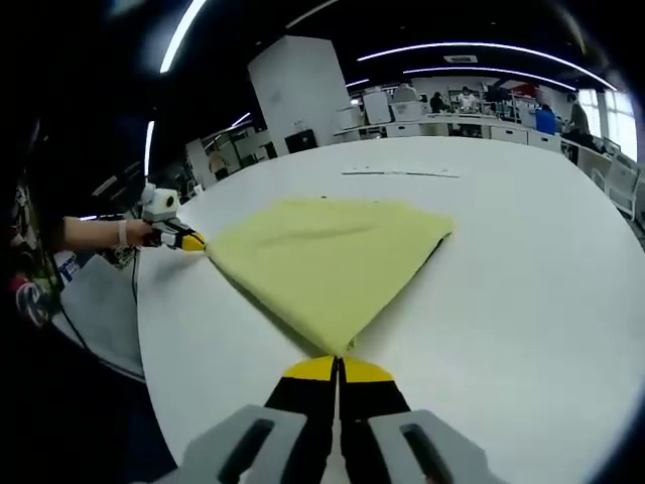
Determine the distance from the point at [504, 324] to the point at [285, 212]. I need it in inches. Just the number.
14.5
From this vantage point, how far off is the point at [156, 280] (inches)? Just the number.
13.4
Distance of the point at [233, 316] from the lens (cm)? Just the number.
20.0
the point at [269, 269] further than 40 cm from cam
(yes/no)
no
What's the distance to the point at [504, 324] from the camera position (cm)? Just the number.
11.4
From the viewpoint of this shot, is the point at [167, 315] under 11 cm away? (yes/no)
no
